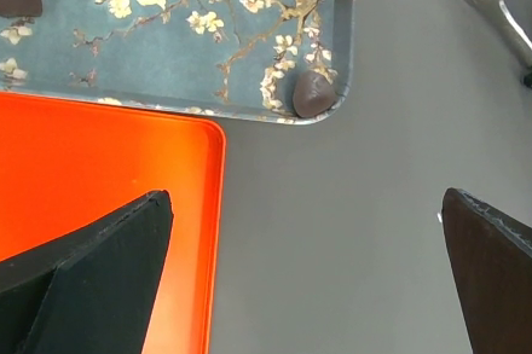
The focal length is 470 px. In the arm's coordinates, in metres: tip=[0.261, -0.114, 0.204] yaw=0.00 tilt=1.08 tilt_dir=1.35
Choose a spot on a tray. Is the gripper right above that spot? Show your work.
Tray: at (177, 12)
Where the gripper would land: (204, 212)
Error right in the image ≈ -0.026 m
Error up in the image ≈ 0.135 m
Image right, in the arm's axes = (cos(yaw), sin(yaw)) = (cos(0.00), sin(0.00)) = (1.000, 0.000)
Image up, in the arm's axes = (-sin(yaw), cos(yaw)) = (0.000, 1.000)
Move = error right × image right + error up × image up = -0.026 × (1.000, 0.000) + 0.135 × (0.000, 1.000) = (-0.026, 0.135) m
New position = tip + move = (0.261, -0.114) + (-0.026, 0.135) = (0.235, 0.021) m
Distance to move = √((-0.026)² + 0.135²) = 0.137 m
Lined up (within 0.02 m)? 0.137 ≥ 0.02, so no
